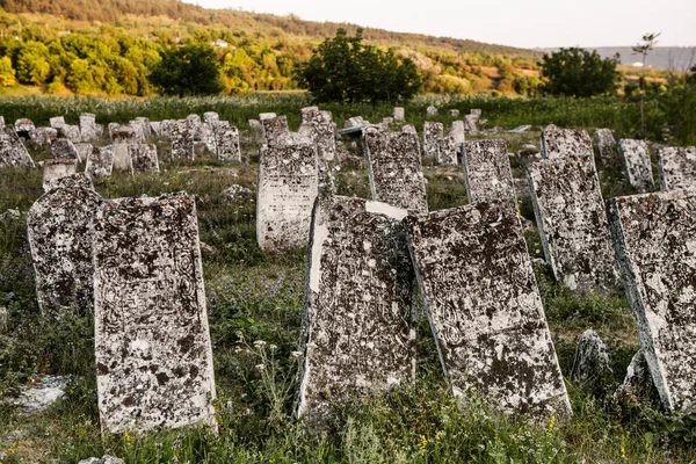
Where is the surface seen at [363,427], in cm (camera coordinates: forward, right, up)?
(376, 10, -122)

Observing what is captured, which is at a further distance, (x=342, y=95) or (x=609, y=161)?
(x=342, y=95)

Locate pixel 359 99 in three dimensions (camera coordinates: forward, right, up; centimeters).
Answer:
(3284, 60, 725)

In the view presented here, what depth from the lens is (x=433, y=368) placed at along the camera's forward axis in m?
4.81

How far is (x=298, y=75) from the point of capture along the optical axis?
34.0 metres

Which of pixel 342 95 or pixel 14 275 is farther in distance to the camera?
pixel 342 95

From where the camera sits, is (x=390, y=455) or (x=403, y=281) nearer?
(x=390, y=455)

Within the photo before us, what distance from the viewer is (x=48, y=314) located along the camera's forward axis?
6188mm

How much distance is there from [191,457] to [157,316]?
0.99 meters

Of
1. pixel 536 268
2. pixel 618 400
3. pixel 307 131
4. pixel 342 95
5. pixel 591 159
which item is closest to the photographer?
pixel 618 400

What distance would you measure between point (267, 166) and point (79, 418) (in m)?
5.80

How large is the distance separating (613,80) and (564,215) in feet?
124

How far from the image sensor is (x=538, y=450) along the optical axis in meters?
3.61

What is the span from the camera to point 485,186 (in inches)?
446

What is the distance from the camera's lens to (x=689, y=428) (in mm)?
4180

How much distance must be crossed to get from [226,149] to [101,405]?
515 inches

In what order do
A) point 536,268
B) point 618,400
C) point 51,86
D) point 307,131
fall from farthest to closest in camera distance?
point 51,86, point 307,131, point 536,268, point 618,400

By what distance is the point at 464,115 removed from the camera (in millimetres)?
28125

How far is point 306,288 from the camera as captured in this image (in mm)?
4426

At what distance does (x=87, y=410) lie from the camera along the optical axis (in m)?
4.25

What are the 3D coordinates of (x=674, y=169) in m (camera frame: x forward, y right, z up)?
(10.33, 5.61, 1.07)

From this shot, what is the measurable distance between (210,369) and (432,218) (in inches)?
74.4

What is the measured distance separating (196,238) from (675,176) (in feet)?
29.7
